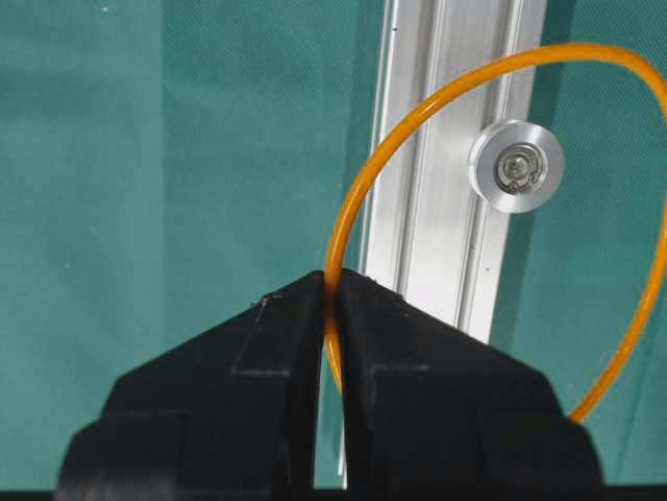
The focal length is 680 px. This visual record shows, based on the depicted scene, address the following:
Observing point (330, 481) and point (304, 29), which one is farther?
point (330, 481)

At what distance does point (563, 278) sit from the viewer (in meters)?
0.33

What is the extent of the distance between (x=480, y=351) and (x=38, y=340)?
282 millimetres

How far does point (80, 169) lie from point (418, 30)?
0.510ft

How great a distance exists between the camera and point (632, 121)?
304mm

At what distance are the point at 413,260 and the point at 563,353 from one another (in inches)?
4.35

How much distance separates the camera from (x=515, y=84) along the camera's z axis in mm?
267

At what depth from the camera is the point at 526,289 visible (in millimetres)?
330

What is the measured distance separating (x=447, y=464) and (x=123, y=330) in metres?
0.28

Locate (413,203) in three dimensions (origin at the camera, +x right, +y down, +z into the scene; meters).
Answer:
(0.035, -0.024, 0.281)

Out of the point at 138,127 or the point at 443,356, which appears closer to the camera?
the point at 443,356

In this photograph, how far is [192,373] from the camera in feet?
0.28

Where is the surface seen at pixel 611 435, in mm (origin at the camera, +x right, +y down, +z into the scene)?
(153, 95, 365)

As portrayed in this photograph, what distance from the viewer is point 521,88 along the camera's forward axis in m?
0.27

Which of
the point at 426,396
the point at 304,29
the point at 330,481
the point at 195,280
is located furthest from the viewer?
the point at 330,481

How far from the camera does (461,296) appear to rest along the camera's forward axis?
29.9 centimetres

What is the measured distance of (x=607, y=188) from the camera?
314 millimetres
